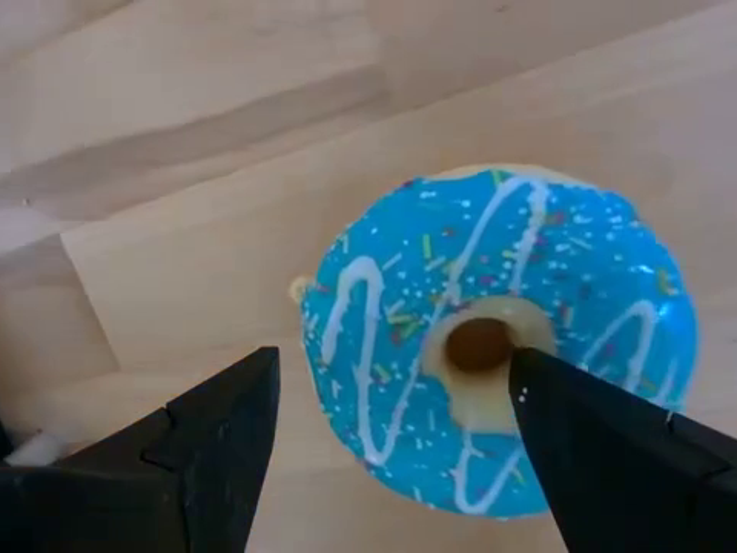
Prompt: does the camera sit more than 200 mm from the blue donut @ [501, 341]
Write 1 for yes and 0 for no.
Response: 0

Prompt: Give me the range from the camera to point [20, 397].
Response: 168 mm

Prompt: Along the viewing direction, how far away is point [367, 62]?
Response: 127 mm

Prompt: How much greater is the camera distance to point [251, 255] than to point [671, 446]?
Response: 80 mm

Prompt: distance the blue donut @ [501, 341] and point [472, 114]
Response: 57 mm

